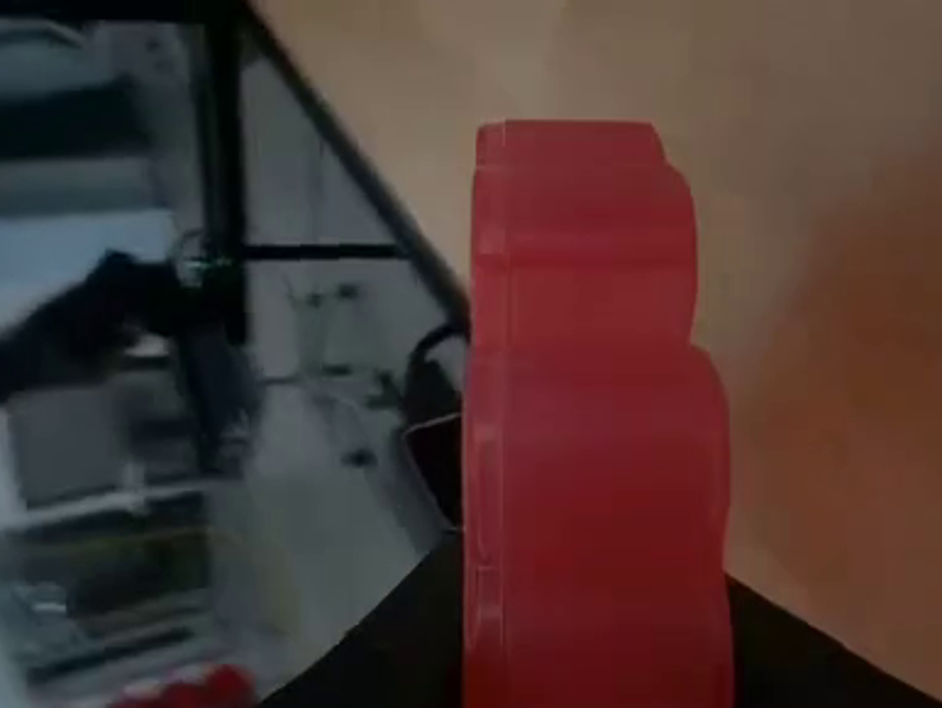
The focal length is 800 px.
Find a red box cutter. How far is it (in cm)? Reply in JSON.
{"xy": [596, 406], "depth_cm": 7.0}
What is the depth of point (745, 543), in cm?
18.4
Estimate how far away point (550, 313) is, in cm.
7.9
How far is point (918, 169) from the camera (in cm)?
12.7
